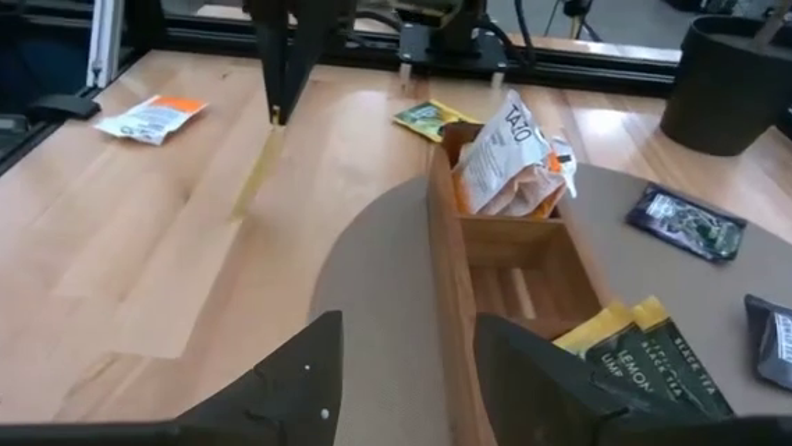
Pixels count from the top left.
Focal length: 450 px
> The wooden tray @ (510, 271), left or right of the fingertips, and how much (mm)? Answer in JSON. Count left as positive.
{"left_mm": -77}
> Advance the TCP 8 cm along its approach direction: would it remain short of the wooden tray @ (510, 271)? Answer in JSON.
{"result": true}
